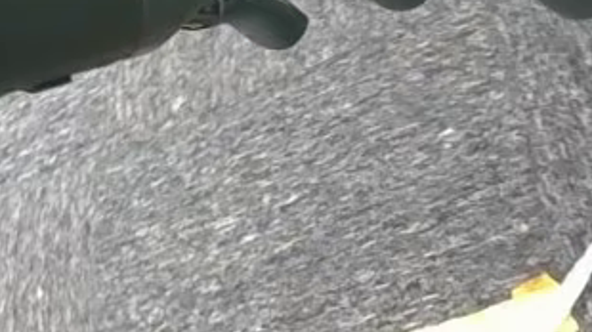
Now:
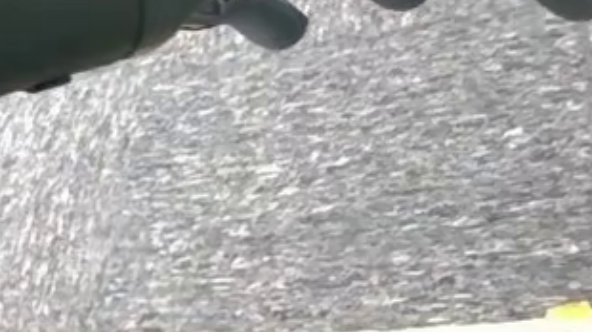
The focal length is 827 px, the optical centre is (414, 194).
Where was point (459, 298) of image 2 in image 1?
[427, 300]
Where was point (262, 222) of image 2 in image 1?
[230, 273]
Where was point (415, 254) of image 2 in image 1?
[378, 268]
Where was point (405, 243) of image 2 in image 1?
[367, 260]
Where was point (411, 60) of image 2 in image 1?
[338, 88]
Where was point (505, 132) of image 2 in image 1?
[438, 134]
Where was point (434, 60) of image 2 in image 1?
[360, 83]
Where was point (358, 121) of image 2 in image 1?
[300, 157]
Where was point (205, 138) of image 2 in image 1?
[161, 207]
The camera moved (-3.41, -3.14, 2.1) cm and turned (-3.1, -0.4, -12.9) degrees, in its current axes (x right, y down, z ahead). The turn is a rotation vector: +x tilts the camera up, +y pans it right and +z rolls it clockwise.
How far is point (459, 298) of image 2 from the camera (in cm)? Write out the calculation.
In image 1: (427, 300)
Lens distortion: small
Without the rotation = (427, 300) rotated by (3.1, 0.4, 12.9) degrees = (414, 256)
Shift in x = 414 - 459 = -45 px
Pixels from centre = 414 - 414 = 0 px
Depth = (focal length * move right - pixels from centre * move ahead) / shift = (827 * (-3.41) - 0 * 2.1) / (-45) = (-2820.07 - 0) / (-45) = -2820.07 / (-45) = 62.7 cm
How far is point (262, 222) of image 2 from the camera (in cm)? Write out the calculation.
In image 1: (230, 273)
Lens distortion: small
Without the rotation = (230, 273) rotated by (3.1, 0.4, 12.9) degrees = (228, 186)
Shift in y = 186 - 222 = -36 px
Pixels from centre = 186 - 194 = -8 px
Depth = (focal length * move down - pixels from centre * move ahead) / shift = (827 * (-3.14) - (-8) * 2.1) / (-36) = (-2596.78 - (-16.8)) / (-36) = -2579.98 / (-36) = 71.7 cm
